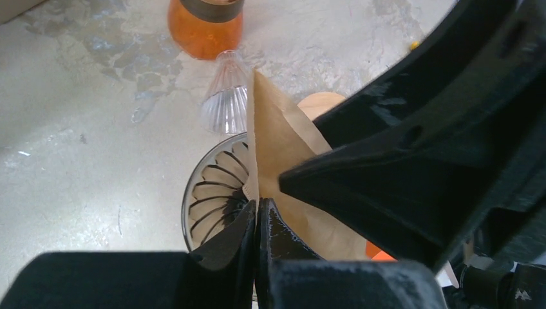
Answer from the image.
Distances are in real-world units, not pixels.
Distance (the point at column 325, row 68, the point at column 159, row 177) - 27cm
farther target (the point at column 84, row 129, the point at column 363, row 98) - the point at column 84, row 129
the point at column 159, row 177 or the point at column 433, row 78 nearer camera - the point at column 433, row 78
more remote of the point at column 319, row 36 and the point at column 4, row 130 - the point at column 319, row 36
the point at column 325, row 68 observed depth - 40cm
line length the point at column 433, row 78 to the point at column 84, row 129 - 33cm
